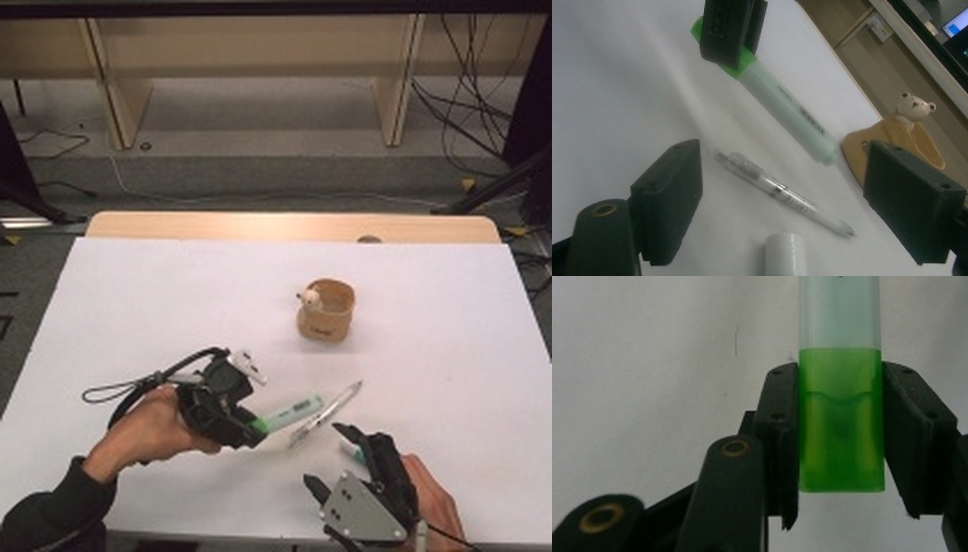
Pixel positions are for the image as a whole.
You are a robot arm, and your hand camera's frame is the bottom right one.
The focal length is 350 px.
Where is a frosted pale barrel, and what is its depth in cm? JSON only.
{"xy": [840, 296], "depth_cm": 8.9}
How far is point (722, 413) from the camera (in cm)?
15.9
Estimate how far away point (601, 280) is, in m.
0.16
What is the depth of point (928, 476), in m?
0.07
